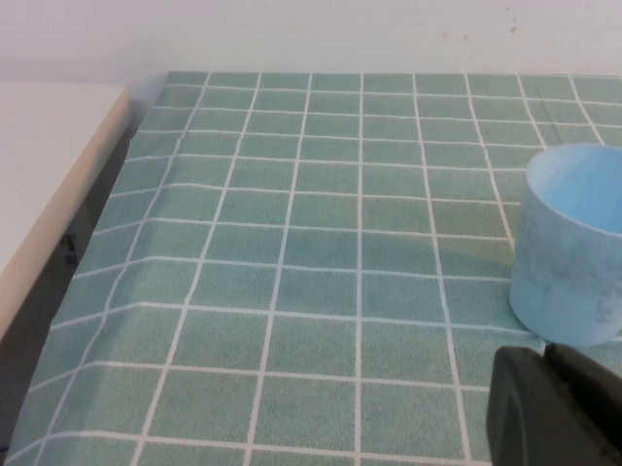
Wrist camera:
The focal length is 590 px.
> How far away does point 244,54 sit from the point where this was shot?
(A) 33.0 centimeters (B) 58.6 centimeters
(B)
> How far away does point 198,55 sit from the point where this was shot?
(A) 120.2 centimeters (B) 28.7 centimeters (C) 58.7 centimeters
(C)
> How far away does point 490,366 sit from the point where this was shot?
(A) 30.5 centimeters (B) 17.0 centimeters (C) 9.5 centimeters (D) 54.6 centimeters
(A)
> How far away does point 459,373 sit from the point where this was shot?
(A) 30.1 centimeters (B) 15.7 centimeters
(A)
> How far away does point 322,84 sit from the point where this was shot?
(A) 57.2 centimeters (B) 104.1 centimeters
(A)
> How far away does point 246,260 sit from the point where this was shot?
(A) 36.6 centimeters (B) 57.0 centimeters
(A)
